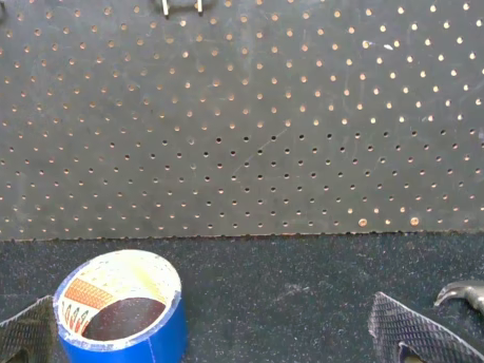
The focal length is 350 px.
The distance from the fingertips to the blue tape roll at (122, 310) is 22 cm.
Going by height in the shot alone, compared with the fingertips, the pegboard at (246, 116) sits higher.
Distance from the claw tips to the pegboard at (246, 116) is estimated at 24 cm.
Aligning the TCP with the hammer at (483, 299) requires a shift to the right.
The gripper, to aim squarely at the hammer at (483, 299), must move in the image down.
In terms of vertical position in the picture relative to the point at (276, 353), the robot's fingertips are further up.
